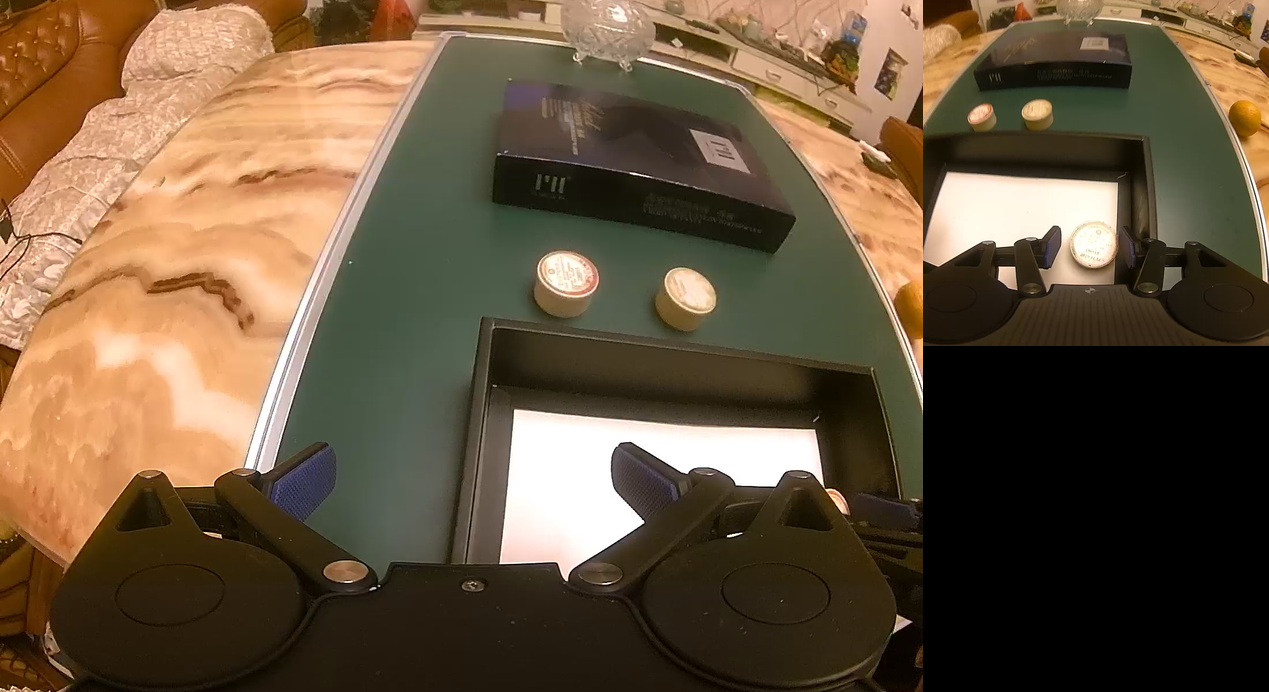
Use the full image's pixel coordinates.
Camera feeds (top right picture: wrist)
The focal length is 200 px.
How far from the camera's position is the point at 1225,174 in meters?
0.23

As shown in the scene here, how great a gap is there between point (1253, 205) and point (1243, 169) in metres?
0.06

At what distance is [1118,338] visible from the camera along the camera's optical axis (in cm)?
3.5

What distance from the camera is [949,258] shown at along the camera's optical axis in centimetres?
15.4

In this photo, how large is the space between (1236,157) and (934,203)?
416mm

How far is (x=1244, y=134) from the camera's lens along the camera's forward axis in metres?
0.27

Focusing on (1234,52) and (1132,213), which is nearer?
(1132,213)

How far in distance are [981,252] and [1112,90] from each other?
291 mm

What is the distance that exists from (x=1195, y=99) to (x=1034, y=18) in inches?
75.77

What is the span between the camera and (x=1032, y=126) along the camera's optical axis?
240 mm

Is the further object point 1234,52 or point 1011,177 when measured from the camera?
point 1234,52

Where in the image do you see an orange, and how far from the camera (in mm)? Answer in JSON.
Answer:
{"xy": [1245, 116], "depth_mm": 248}

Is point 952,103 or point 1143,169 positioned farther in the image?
point 952,103

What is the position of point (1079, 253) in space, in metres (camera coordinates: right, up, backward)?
(-0.013, -0.063, -0.147)

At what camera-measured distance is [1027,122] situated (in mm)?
236

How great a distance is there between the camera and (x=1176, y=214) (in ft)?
0.64

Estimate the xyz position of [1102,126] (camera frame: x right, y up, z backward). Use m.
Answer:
(0.009, 0.060, -0.256)

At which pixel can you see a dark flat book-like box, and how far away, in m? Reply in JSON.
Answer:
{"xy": [1057, 62], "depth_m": 0.265}

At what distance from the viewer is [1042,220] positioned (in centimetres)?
18.6
